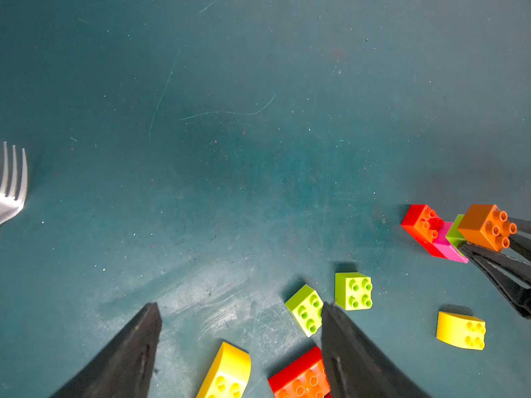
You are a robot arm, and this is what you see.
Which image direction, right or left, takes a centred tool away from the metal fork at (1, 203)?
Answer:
Right.
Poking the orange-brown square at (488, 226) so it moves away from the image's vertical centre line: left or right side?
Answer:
Left.
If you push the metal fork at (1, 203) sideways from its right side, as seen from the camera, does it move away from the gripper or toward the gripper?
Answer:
Away from the gripper.
